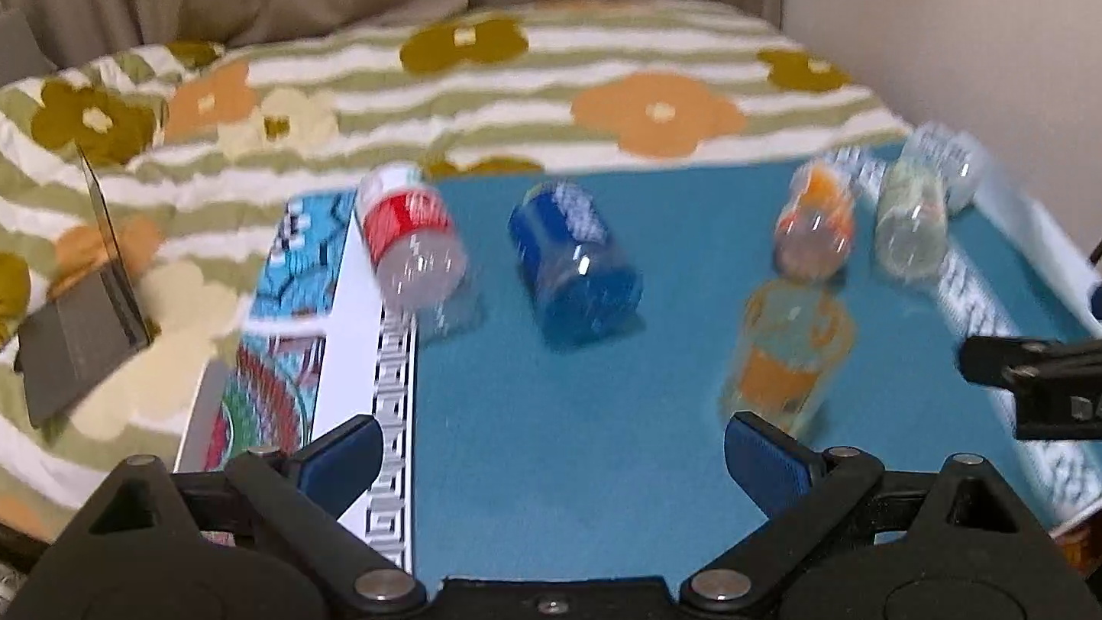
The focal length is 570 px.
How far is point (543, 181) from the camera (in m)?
0.487
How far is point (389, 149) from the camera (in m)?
0.872
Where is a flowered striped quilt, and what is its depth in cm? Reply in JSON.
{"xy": [198, 142], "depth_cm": 91.7}
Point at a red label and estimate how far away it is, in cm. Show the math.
Location: (410, 211)
Edges: (365, 238), (442, 202)
Apparent size = sqrt((442 - 365)^2 + (238 - 202)^2) = 85 px
Physical size: about 5.7 cm
Distance = focal length * physical size / apparent size = 570 * 5.7 / 85 = 38.2 cm
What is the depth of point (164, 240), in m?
0.744
